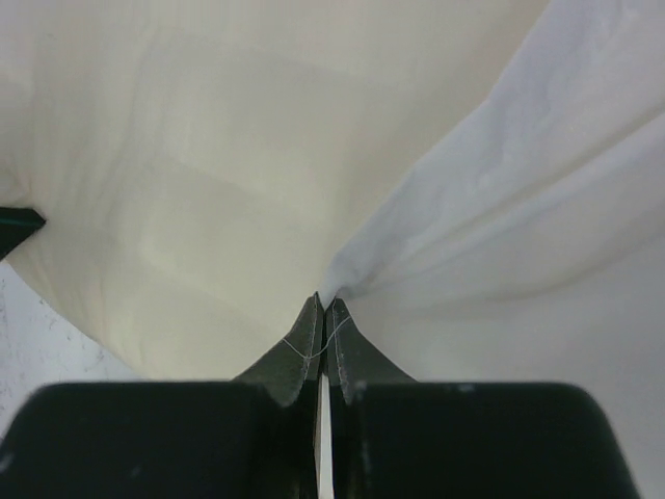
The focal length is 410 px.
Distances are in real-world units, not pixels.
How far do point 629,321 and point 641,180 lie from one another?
0.171ft

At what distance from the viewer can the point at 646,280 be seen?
0.15 meters

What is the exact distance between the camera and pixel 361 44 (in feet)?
0.59

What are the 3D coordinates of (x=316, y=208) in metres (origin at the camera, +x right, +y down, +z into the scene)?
(-0.007, -0.021, 0.200)

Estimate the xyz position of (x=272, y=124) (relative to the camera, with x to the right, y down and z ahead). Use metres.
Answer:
(-0.029, -0.063, 0.201)

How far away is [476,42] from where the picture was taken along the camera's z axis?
0.526 ft

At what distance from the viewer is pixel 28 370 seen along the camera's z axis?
458mm

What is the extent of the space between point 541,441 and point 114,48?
291 millimetres

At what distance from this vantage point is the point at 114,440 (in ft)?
0.10

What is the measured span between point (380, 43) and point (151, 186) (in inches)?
5.80

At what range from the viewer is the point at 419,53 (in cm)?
17.1

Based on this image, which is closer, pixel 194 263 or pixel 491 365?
pixel 491 365

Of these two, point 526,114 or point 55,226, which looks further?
point 55,226

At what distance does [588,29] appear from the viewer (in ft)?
0.48

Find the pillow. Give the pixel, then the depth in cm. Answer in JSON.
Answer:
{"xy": [209, 167], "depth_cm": 21.9}

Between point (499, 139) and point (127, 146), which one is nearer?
point (499, 139)

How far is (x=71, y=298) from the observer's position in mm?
279

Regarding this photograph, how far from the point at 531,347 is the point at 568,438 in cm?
15.0
